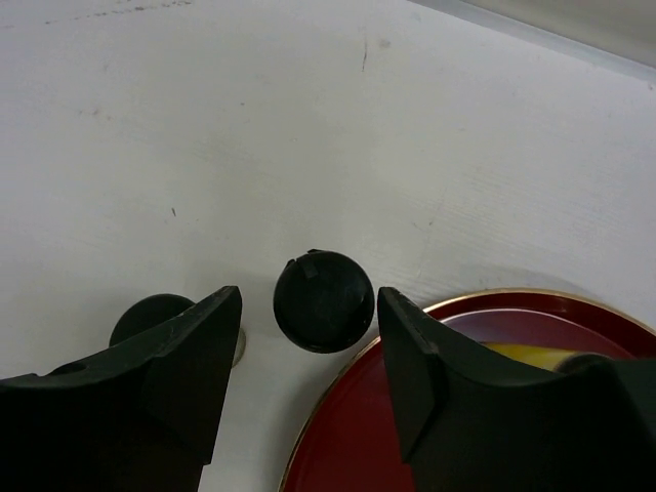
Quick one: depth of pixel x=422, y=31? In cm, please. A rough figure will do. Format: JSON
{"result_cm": 31}
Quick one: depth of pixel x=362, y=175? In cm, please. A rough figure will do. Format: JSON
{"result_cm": 28}
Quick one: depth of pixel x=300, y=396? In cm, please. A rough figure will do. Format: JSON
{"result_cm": 25}
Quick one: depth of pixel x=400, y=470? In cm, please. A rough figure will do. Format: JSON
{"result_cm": 24}
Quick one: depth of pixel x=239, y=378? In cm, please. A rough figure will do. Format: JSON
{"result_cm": 25}
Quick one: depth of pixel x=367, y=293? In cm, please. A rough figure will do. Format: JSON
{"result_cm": 15}
